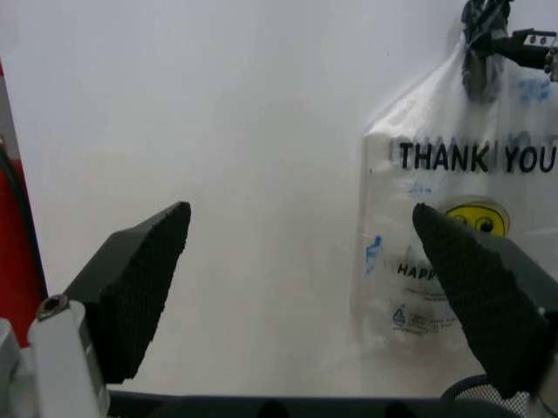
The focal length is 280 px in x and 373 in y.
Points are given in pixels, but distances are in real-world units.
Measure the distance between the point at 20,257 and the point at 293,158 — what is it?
1.897ft

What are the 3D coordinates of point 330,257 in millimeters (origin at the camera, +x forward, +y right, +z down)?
(506, 95, 62)

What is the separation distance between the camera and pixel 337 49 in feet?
1.443

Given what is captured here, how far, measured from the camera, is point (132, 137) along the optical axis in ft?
1.642

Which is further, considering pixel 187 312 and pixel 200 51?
pixel 187 312

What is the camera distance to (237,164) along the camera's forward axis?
0.491 metres

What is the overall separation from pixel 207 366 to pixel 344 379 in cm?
27.5

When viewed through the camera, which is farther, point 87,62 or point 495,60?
point 87,62

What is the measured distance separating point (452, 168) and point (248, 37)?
1.154 ft

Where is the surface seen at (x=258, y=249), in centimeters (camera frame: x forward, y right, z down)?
(51.7, -3.3, 5.3)

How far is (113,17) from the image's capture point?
46.3cm

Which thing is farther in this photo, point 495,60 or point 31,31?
point 31,31

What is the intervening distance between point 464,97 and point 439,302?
23.7 cm

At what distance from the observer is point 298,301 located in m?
0.529

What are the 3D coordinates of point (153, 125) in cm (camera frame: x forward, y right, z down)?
(49.2, -21.5, -11.1)

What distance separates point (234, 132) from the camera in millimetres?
481

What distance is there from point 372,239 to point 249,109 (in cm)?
26.1

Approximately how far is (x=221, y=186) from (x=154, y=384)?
1.196 feet

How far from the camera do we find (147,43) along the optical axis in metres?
0.466

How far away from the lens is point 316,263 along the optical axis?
0.511 m

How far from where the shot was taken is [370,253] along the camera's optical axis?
475mm
